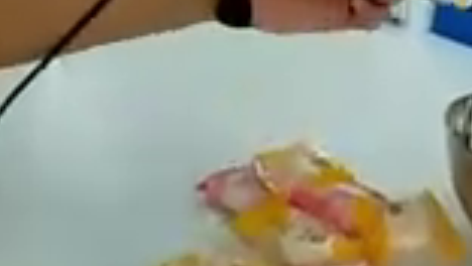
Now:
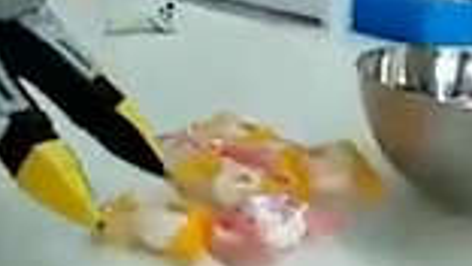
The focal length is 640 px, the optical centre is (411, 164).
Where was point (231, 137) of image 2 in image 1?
[302, 177]
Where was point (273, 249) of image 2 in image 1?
out of view
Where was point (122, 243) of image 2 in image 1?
out of view
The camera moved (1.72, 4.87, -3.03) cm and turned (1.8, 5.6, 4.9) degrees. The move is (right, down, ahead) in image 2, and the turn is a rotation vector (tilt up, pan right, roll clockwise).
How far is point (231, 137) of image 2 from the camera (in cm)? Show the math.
In image 1: (302, 177)
Lens distortion: too large to triangulate
Estimated depth ≈ 46.2 cm
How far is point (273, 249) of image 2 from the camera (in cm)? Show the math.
In image 1: out of view, so can't triangulate
Estimated depth ≈ 34.5 cm
